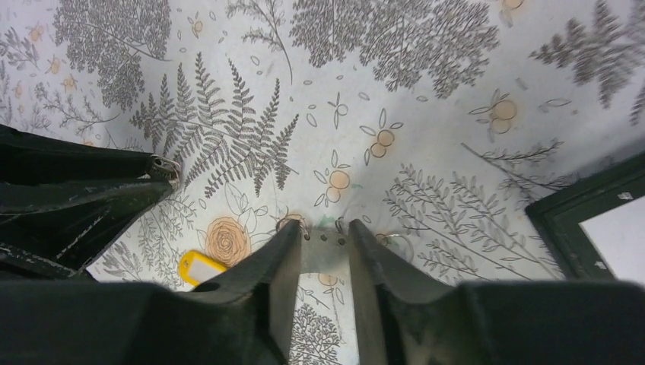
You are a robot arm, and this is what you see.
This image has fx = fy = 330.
[INFO] the spot at pixel (217,172) ↔ the spot at pixel (240,16) distance (mm): 109
[INFO] the spot at pixel (314,288) z distance from camera (mm): 209
[INFO] closer to viewer the spot at pixel (541,261) vs the spot at pixel (217,172): spot at pixel (541,261)
[INFO] farther one between the spot at pixel (240,16) and the spot at pixel (432,235): spot at pixel (240,16)
[INFO] the spot at pixel (411,57) camera range (mm): 179
[INFO] the spot at pixel (541,261) → the spot at pixel (411,57) length (mm): 124
[INFO] point-to-point distance the spot at pixel (432,235)–the spot at pixel (224,86) (mm): 170
